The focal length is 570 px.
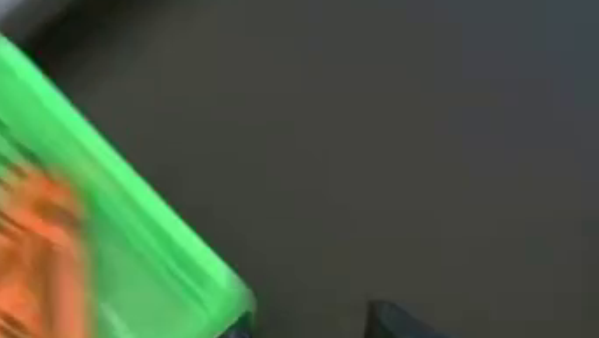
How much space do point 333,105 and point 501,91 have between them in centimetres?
6.0

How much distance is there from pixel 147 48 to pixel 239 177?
0.223 feet

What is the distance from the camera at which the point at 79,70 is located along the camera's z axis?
0.735ft

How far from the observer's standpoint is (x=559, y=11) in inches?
9.03

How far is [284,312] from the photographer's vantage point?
0.185 m

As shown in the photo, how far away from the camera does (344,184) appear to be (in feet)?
0.666

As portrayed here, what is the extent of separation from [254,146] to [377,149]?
0.044m

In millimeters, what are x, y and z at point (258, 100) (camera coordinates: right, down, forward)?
(-16, -25, 217)

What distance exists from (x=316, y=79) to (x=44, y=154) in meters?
0.103

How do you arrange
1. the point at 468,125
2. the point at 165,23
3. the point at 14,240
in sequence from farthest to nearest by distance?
the point at 165,23 > the point at 468,125 > the point at 14,240

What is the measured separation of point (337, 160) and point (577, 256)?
8.5cm

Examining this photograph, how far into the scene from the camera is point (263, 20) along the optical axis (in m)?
0.231

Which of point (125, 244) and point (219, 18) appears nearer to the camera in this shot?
point (125, 244)

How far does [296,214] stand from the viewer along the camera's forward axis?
0.199 m

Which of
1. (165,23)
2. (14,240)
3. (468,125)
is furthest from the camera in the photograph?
(165,23)

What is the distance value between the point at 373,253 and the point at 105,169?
94 millimetres

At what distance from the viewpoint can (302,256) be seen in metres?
0.193

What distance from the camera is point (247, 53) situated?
8.86 inches

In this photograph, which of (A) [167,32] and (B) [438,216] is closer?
(B) [438,216]

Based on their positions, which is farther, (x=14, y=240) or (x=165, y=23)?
(x=165, y=23)

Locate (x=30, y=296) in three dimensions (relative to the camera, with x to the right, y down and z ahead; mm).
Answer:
(-89, 42, 177)

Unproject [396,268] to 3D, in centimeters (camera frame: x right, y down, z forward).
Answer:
(3.2, 3.4, 19.1)

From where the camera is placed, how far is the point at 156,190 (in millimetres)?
204
